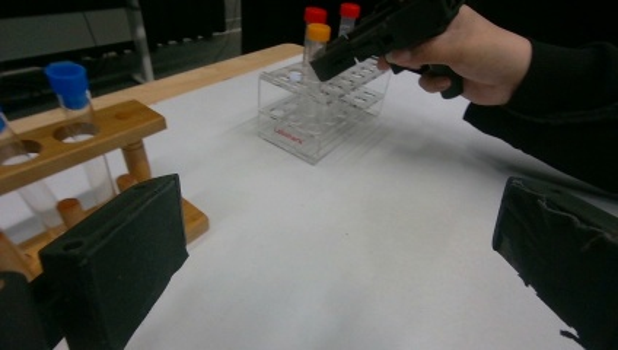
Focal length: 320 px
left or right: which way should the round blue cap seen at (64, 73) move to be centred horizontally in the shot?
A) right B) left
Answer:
A
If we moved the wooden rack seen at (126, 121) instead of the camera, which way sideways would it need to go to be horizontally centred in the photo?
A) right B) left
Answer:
A
